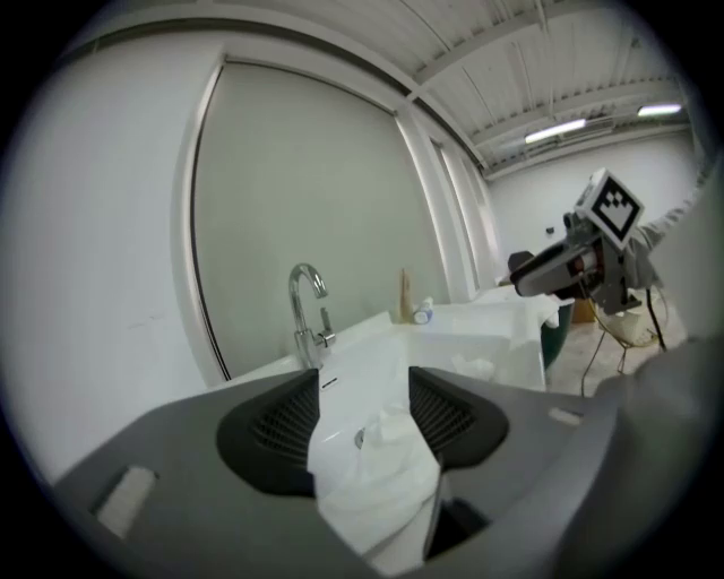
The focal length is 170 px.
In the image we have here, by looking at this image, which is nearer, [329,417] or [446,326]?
[329,417]

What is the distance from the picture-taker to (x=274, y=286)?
55.2 cm

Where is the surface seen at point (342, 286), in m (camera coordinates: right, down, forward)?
(-0.098, -0.003, 0.726)

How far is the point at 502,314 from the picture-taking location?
45.5 cm

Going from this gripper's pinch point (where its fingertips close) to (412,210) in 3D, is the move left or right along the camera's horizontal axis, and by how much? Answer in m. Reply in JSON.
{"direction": "right", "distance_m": 0.338}

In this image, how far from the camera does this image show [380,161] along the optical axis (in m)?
1.014

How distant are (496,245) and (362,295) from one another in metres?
2.778

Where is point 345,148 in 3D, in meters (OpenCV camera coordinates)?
(-0.113, -0.811, 0.827)

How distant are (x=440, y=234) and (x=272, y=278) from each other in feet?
4.257

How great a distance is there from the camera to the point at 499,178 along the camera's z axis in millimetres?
2852

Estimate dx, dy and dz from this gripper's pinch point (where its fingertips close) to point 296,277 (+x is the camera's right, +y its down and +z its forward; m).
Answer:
(-0.156, -0.075, 0.245)

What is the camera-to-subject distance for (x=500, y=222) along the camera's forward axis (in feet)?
10.249

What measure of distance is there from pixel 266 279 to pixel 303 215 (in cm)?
30.4

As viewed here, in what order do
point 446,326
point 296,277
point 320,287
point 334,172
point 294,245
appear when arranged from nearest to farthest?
point 320,287 < point 296,277 < point 446,326 < point 294,245 < point 334,172

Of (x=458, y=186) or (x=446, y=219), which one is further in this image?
(x=458, y=186)

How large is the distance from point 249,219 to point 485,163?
4.179 m

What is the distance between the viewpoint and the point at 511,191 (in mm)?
2753

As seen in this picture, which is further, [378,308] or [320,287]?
[378,308]

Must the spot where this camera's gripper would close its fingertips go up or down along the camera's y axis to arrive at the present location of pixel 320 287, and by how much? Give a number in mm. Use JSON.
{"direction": "up", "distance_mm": 53}

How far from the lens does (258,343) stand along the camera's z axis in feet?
1.628

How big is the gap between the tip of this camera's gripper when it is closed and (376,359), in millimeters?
371

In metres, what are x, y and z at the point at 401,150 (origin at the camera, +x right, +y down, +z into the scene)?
(0.308, -1.172, 1.212)

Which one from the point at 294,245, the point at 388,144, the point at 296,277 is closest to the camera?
the point at 296,277

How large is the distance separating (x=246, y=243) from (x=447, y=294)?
1.407 meters

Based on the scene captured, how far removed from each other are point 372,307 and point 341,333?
0.306 metres

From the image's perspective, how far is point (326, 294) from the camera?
0.991 feet

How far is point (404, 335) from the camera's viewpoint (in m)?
0.531
